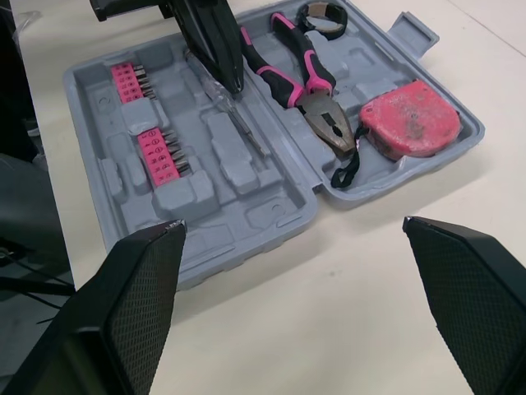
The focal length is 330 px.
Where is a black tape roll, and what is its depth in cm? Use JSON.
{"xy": [334, 32], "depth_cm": 27.6}
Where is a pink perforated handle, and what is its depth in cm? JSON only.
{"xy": [161, 166], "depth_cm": 20.7}
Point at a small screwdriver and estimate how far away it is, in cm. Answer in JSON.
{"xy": [219, 96], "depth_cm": 24.0}
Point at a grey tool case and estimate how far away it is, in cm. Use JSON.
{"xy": [243, 202], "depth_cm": 20.5}
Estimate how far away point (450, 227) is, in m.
0.08
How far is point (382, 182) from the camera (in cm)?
19.7
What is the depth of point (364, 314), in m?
0.17
